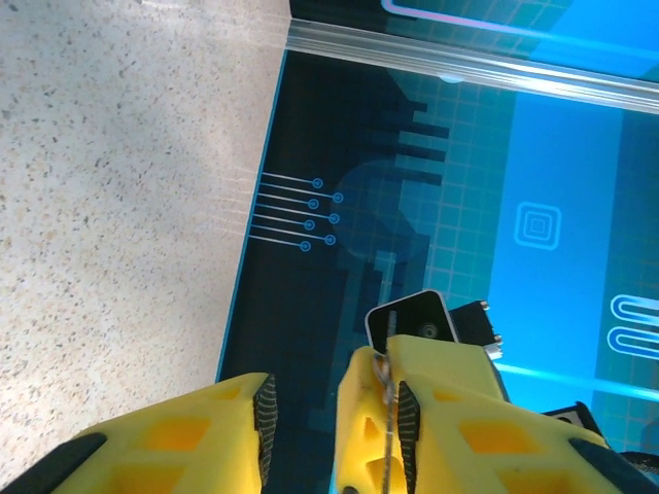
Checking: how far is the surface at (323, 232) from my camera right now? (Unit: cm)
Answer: That's 68.0 centimetres.
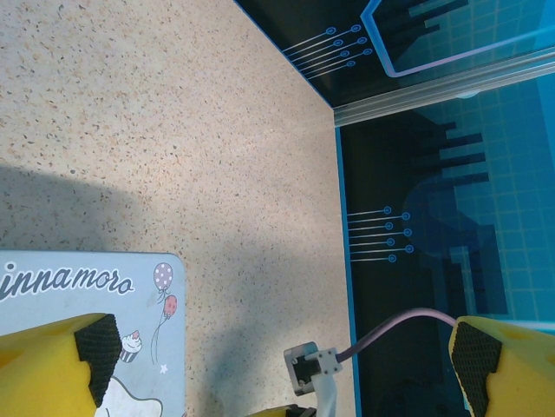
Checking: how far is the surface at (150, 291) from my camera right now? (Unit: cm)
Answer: That's 20.2 centimetres.
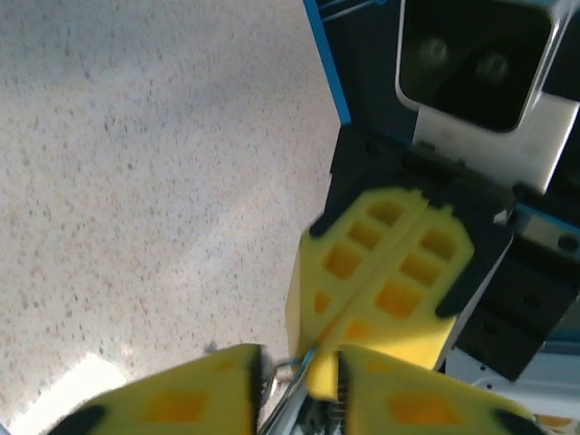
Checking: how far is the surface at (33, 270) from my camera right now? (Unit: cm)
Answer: That's 23.8 centimetres.
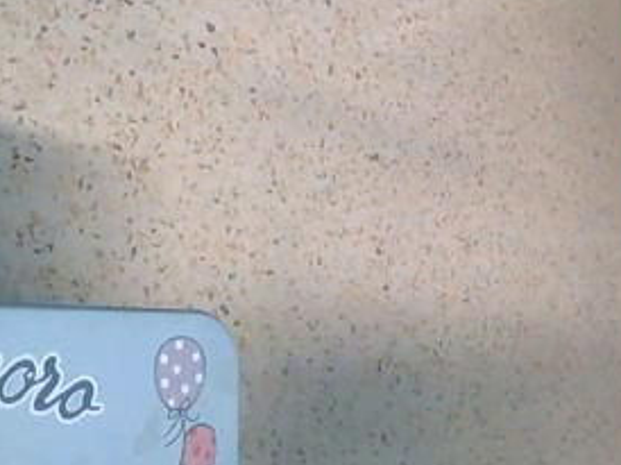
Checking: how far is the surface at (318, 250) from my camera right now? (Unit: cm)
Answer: That's 37.8 centimetres.
